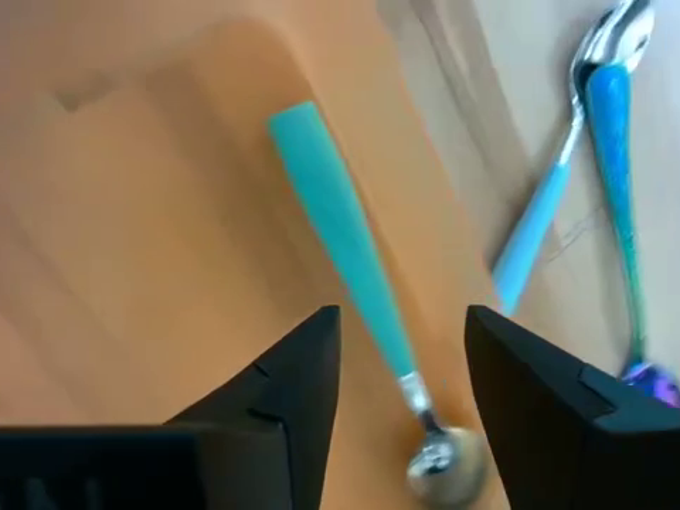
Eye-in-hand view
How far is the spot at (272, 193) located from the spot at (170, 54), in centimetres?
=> 6 centimetres.
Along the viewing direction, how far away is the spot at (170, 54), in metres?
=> 0.16 metres.
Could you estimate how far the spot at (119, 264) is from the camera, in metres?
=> 0.17 metres.
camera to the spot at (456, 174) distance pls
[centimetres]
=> 18 centimetres.
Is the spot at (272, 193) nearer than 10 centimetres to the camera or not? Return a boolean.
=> False
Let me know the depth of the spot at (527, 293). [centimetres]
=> 20 centimetres.
